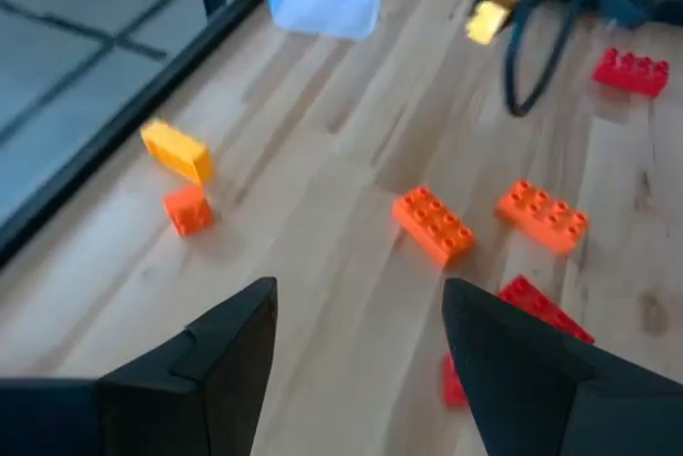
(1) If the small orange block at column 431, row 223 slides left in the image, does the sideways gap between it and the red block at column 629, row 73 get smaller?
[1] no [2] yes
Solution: [1] no
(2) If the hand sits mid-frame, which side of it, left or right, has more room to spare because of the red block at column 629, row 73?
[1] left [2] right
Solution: [1] left
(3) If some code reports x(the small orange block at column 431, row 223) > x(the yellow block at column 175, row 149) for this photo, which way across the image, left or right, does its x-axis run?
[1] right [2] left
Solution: [1] right
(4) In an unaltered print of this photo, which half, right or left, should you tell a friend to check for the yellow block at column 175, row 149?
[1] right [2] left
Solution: [2] left
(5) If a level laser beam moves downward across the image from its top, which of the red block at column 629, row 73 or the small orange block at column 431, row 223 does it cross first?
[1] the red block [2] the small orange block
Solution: [1] the red block
